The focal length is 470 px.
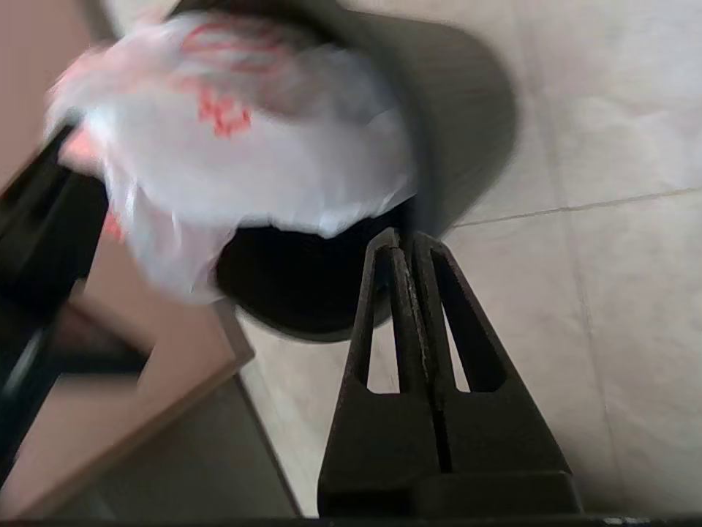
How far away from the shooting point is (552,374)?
0.554 m

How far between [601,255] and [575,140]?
0.119 metres

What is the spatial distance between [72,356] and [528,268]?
0.456 m

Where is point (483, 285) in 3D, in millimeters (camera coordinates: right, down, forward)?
(161, 27, 565)

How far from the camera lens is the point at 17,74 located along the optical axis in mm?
660

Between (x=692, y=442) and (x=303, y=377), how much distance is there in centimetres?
57.9

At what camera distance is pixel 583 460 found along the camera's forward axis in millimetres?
575

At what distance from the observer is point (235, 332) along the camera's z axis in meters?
0.896

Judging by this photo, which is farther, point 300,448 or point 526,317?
point 300,448

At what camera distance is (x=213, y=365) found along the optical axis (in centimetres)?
86.9

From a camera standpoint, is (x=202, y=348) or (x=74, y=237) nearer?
(x=74, y=237)

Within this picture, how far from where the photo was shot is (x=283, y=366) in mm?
875

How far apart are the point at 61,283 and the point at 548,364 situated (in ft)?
1.702

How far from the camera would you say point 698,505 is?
1.686ft

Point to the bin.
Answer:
[466,124]

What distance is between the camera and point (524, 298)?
53.6cm

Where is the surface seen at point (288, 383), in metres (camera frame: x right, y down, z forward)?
(-0.115, 0.222, 0.886)

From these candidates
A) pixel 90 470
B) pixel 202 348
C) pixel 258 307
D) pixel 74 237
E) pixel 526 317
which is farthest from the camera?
pixel 202 348
